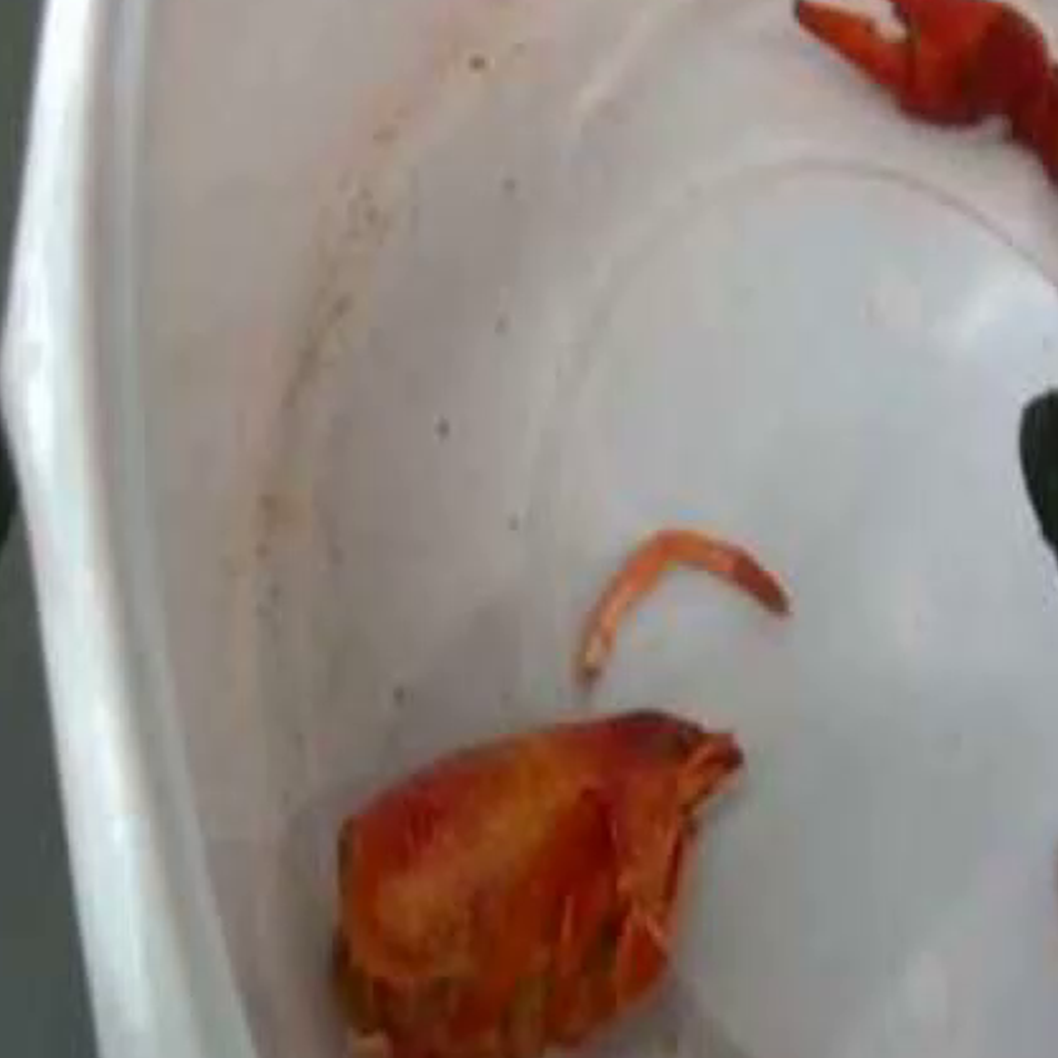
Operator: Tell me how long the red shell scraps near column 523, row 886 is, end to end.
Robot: about 4.9 cm
